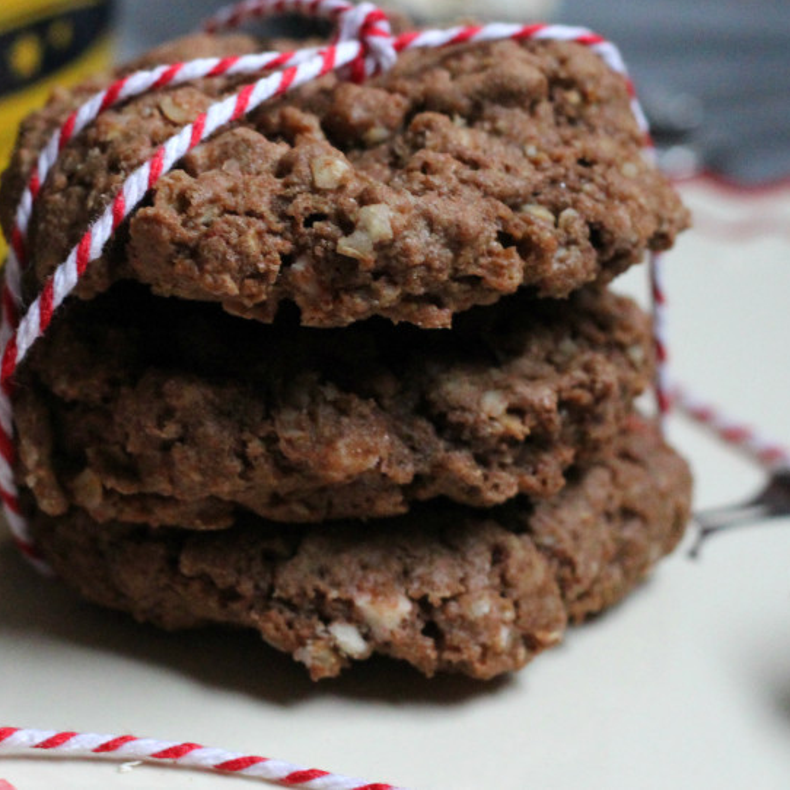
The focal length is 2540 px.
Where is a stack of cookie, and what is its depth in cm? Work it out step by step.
Location: (356, 360)
Opposite edges: (19, 419), (639, 314)
Apparent span = √((639 - 19)² + (419 - 314)²) = 629 px
Actual span ≈ 6.4 cm
Distance from the camera = focal length × actual span / apparent span = 2540 × 6.4 / 629 = 25.8 cm
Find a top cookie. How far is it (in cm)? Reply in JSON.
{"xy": [365, 187], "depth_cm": 24.6}
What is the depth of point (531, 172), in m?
0.26
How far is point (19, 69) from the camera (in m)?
0.34
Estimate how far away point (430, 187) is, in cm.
25.0
